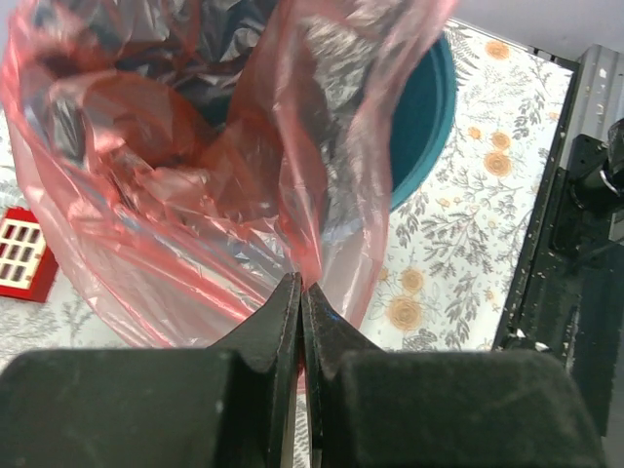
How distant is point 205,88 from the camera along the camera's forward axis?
291mm

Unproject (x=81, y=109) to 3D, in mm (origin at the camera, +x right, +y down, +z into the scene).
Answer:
(-123, -71, 209)

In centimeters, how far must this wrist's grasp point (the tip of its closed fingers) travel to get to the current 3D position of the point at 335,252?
2.4

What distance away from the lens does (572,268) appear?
19.25 inches

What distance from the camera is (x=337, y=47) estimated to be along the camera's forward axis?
0.202 metres

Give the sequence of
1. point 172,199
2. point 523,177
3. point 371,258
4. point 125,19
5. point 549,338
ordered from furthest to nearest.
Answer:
point 523,177 > point 549,338 > point 125,19 > point 172,199 > point 371,258

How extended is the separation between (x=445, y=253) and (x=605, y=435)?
260mm

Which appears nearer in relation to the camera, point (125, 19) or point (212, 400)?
point (212, 400)

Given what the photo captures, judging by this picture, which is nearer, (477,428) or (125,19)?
(477,428)

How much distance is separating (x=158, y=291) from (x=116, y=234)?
38 millimetres

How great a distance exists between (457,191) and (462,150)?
0.222 ft

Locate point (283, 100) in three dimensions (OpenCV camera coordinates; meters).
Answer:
(-0.011, -0.072, 0.200)

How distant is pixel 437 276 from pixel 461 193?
12.6 cm

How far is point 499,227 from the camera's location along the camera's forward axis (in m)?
0.501

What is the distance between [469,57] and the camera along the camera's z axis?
603 millimetres

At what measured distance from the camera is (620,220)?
0.508 metres

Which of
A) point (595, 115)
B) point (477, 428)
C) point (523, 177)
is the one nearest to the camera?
point (477, 428)

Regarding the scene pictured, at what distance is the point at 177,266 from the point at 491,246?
0.437m

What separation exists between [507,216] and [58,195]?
0.506 metres

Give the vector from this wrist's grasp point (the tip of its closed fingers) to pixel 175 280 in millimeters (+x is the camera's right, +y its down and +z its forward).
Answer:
(-56, 1, 21)

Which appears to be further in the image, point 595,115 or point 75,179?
point 595,115

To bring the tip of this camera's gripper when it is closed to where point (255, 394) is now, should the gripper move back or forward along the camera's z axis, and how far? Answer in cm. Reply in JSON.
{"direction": "back", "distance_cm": 10.4}

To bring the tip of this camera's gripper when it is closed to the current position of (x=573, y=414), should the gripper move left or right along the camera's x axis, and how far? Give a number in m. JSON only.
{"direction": "right", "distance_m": 0.023}

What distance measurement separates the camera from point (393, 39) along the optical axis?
0.629 feet

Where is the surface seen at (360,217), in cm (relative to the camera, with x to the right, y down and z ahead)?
(2.5, -0.9, 16.9)

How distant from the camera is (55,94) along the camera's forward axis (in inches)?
8.34

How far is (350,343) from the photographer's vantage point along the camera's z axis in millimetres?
82
